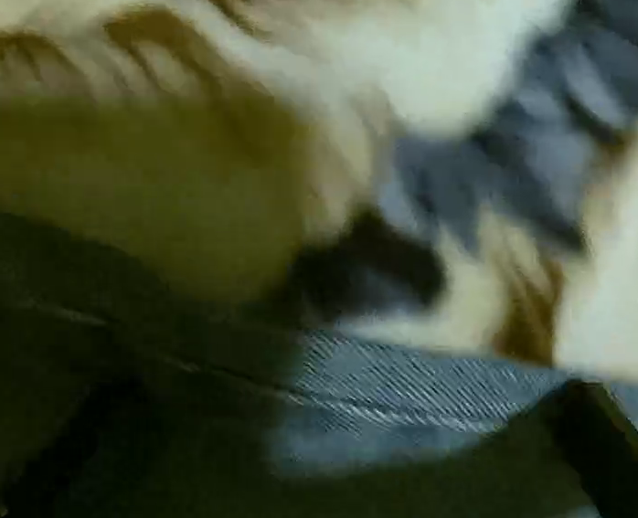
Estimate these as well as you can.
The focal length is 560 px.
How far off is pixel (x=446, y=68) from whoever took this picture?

Around 97 mm

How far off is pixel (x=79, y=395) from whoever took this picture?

Around 94 mm

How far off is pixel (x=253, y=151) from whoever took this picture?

Around 95 mm

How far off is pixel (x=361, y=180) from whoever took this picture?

Around 98 mm

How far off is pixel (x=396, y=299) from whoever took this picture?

Around 101 mm

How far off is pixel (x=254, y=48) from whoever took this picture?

Around 93 mm

